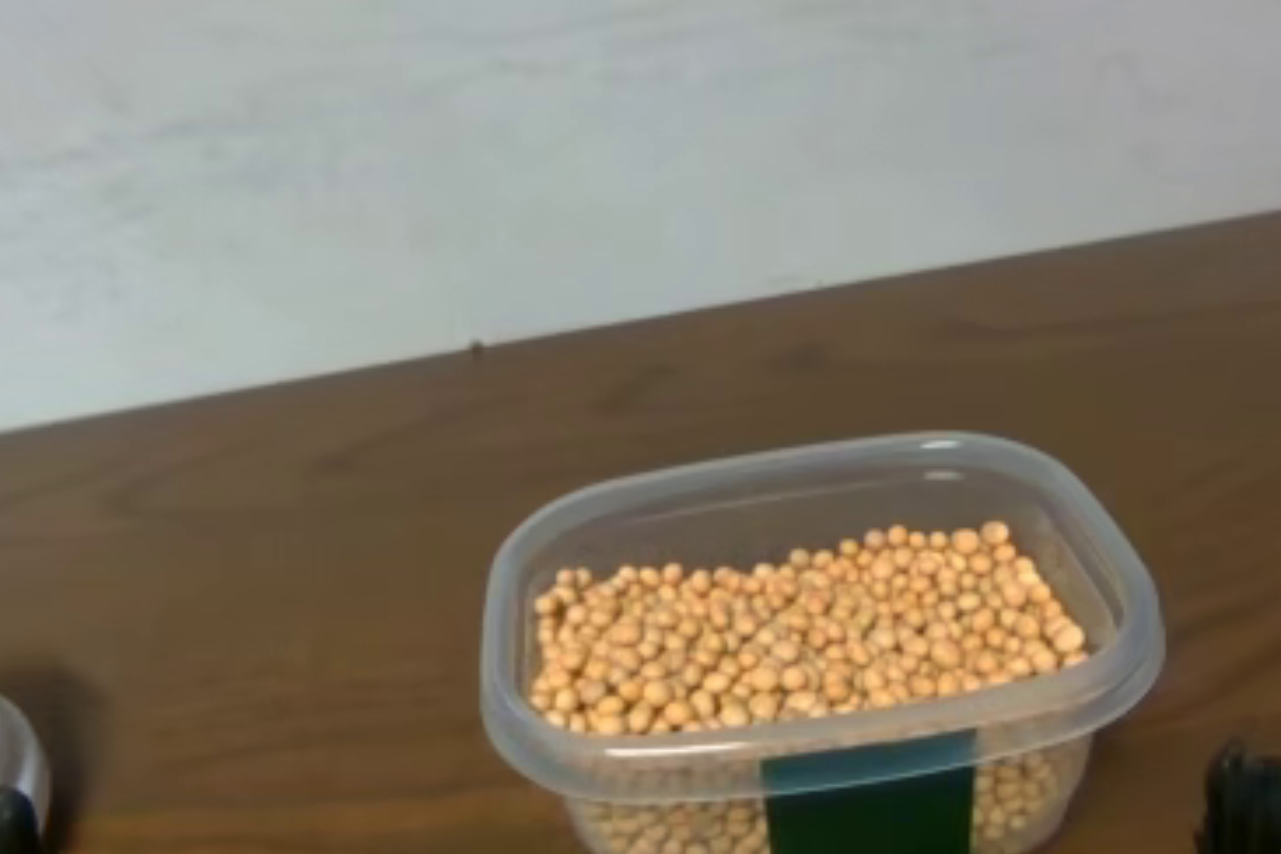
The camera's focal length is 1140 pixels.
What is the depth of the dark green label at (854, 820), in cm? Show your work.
Actual span ≈ 4.5 cm
Endpoints: (772, 823), (968, 818)
Apparent span = sqrt((968 - 772)^2 + (823 - 818)^2) = 196 px
Depth = focal length * actual span / apparent span = 1140 * 4.5 / 196 = 26.2 cm
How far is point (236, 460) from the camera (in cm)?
55.9
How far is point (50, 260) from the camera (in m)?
0.588
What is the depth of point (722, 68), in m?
0.555
